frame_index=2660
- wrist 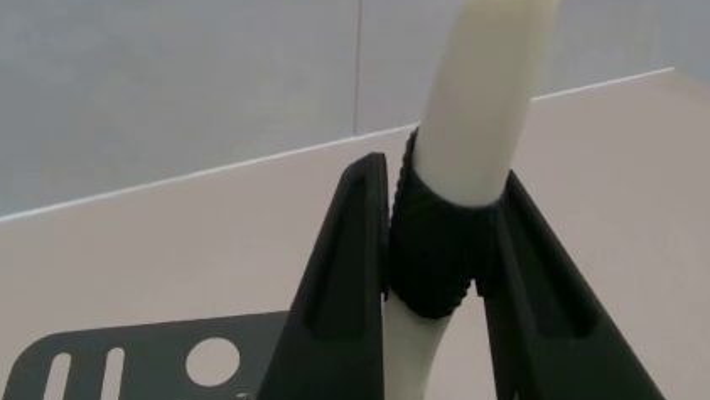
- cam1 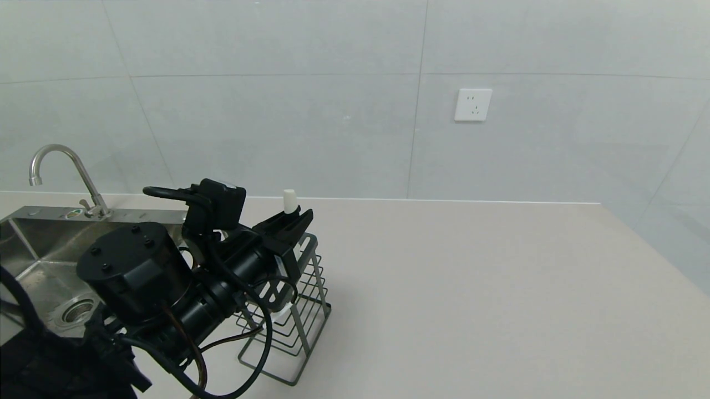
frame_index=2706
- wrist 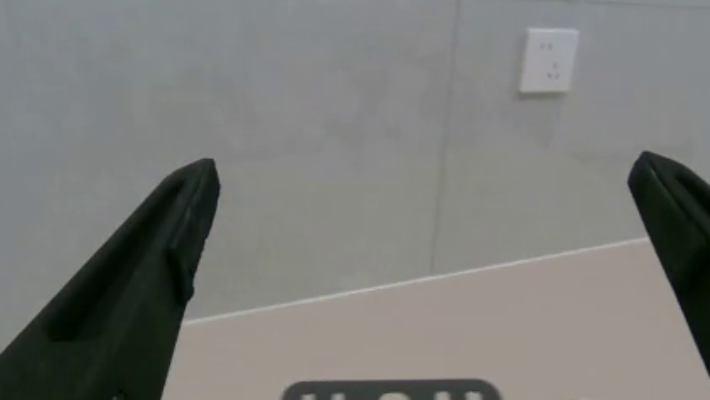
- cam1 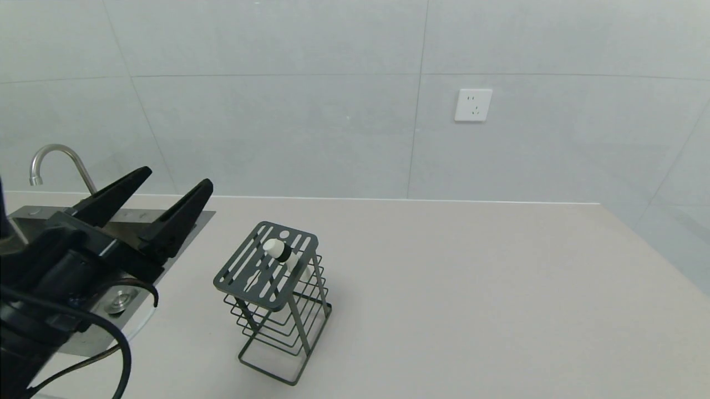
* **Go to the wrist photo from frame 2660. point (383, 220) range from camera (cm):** 10.7
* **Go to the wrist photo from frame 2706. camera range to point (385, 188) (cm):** 72.6
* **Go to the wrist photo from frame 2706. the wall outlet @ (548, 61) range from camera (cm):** 74.7
